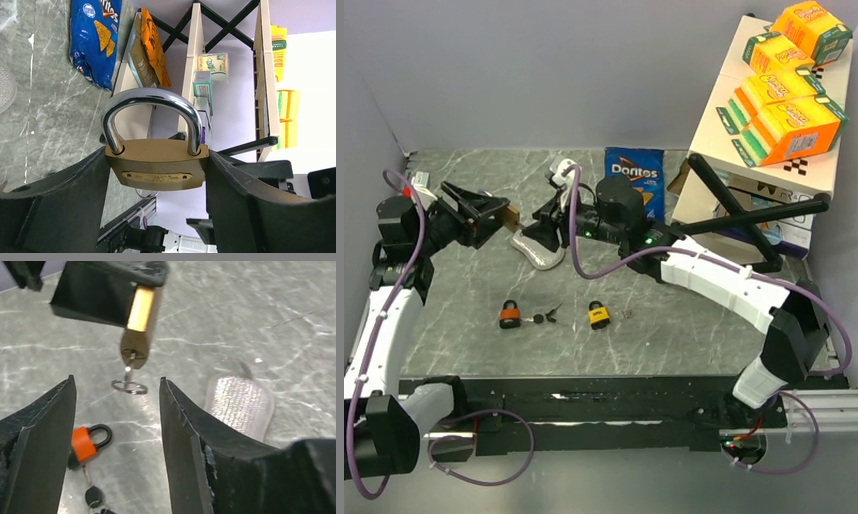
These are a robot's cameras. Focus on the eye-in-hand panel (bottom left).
**Question:** Find the depth of the padlock at pixel (140, 321).
**Answer:** 6.0 inches.

**Question:** With a tolerance of 2 inches, is the gripper pointed at the padlock at pixel (140, 321)? Return a boolean.
**Answer:** True

